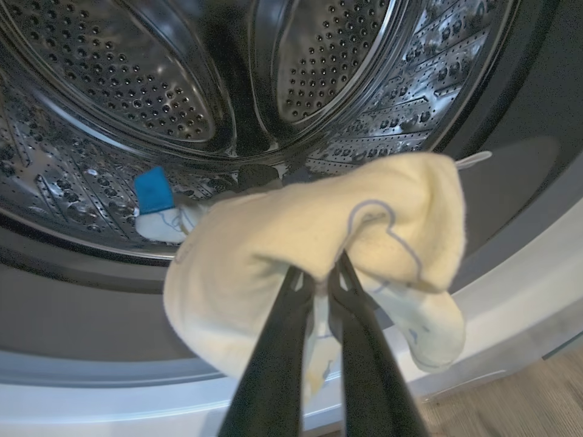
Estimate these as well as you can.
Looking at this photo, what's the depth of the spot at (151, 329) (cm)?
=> 17.6
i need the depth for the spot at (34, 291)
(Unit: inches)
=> 6.5
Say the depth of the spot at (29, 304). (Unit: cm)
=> 15.8
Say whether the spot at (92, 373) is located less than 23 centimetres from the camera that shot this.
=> yes
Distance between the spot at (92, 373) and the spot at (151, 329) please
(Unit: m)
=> 0.033
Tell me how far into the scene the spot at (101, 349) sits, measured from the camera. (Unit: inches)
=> 6.3
